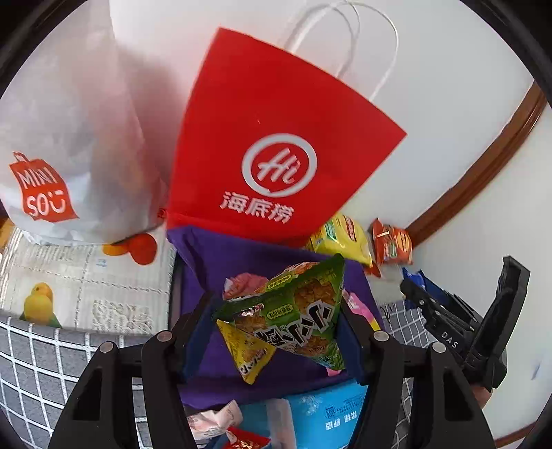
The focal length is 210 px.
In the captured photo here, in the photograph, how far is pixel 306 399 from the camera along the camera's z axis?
17.5 centimetres

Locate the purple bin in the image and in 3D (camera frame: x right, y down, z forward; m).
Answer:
(214, 262), at (-0.080, 0.032, 0.288)

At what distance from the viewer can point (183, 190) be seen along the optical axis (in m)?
0.227

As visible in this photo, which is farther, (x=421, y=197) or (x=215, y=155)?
(x=421, y=197)

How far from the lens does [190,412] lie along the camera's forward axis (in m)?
0.146

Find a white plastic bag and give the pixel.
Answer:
(69, 138)

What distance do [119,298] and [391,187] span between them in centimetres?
56.5

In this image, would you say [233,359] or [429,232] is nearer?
[233,359]

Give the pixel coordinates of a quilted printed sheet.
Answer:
[86,272]

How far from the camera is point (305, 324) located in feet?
0.322

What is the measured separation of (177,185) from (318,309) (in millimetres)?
203

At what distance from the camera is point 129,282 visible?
21.9 cm

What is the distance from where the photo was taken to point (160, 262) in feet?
0.847

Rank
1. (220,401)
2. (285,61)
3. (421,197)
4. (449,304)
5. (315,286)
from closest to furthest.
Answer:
(315,286)
(285,61)
(220,401)
(449,304)
(421,197)

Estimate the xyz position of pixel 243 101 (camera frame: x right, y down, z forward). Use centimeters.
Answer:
(-2.5, -12.1, 15.6)

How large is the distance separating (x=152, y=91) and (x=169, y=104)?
0.111 ft

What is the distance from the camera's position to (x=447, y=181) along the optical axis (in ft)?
1.455

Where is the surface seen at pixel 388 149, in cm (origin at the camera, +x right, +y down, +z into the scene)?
(14.0, -10.9, 21.0)

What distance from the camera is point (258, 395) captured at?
0.584 feet

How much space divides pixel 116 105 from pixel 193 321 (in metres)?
0.194
